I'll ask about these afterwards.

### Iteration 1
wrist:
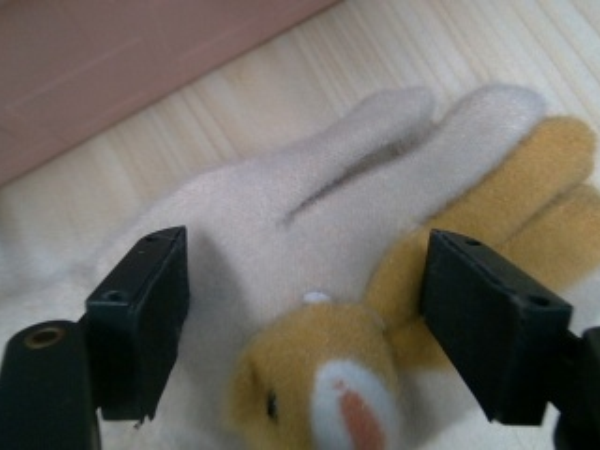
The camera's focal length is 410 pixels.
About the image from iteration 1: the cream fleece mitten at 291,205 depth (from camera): 4 in

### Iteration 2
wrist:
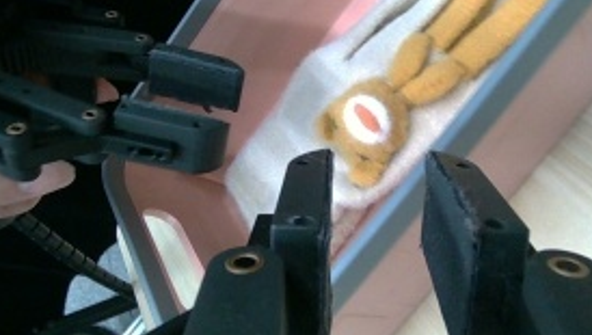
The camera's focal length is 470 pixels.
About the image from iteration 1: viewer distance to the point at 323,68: 6 in
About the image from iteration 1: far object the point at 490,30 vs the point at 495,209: The point at 490,30
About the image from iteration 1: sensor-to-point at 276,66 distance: 6 in
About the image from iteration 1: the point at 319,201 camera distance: 4 in
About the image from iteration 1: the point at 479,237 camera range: 4 in
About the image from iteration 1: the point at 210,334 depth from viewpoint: 4 in
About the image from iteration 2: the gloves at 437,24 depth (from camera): 9 in
